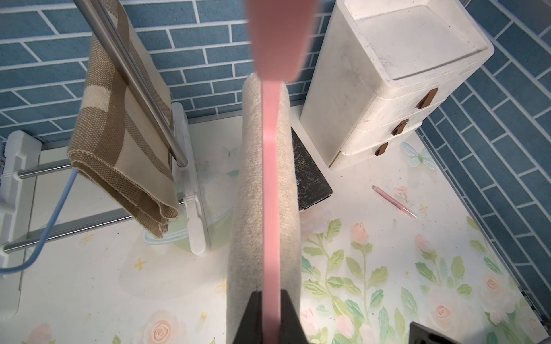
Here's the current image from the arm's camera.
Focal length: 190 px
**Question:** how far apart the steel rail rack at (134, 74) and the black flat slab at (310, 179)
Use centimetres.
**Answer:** 38.9 centimeters

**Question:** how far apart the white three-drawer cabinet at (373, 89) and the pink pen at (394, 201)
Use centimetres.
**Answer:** 30.5 centimeters

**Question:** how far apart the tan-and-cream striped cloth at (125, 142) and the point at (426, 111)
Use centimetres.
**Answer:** 60.4 centimeters

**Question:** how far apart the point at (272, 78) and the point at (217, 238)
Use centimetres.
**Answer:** 41.6 centimeters

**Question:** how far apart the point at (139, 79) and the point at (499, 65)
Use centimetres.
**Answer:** 75.1 centimeters

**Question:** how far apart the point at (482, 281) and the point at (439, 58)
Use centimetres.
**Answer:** 48.2 centimeters

